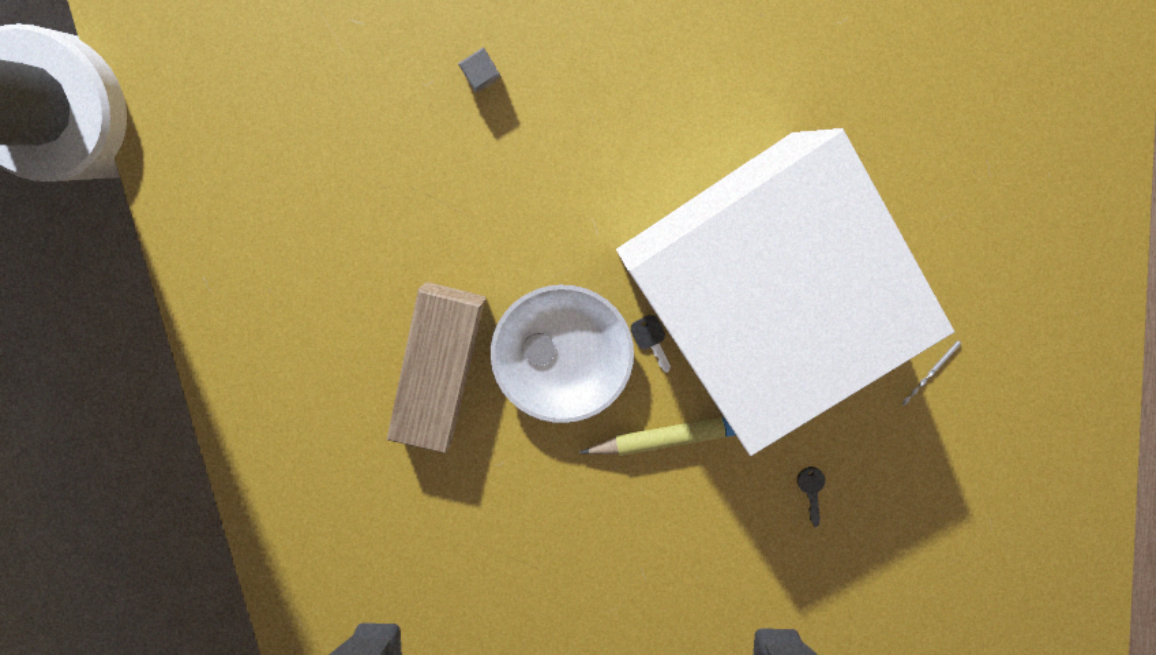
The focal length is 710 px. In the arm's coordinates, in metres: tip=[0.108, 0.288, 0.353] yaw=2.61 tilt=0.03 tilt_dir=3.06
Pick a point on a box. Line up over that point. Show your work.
Box: at (787, 285)
Going straight down, the gripper lands at: (566, 297)
Gap right in the image: about 0.120 m
Gap up in the image: about 0.022 m
Image right, in the arm's axes = (cos(yaw), sin(yaw)) = (cos(2.61), sin(2.61)) = (-0.862, 0.507)
Image up, in the arm's axes = (-sin(yaw), cos(yaw)) = (-0.507, -0.862)
Move = gap right * image right + gap up * image up = 0.120 * (-0.862, 0.507) + 0.022 * (-0.507, -0.862) = (-0.115, 0.042) m
Goal = tip + move = (0.108, 0.288) + (-0.115, 0.042) = (-0.007, 0.330) m
Distance to move = sqrt((-0.115)^2 + 0.042^2) = 0.122 m
Lined up already (within 0.02 m)? 0.122 >= 0.02, so no
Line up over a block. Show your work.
Block: at (435, 367)
Going straight down, the gripper lands at: (566, 297)
Gap right in the image: about -0.084 m
Gap up in the image: about -0.042 m
Image right, in the arm's axes = (cos(yaw), sin(yaw)) = (cos(2.61), sin(2.61)) = (-0.862, 0.507)
Image up, in the arm's axes = (-sin(yaw), cos(yaw)) = (-0.507, -0.862)
Move = gap right * image right + gap up * image up = -0.084 * (-0.862, 0.507) + (-0.042) * (-0.507, -0.862) = (0.094, -0.006) m
Goal = tip + move = (0.108, 0.288) + (0.094, -0.006) = (0.202, 0.282) m
Distance to move = sqrt(0.094^2 + (-0.006)^2) = 0.094 m
Lined up already (within 0.02 m)? 0.094 >= 0.02, so no
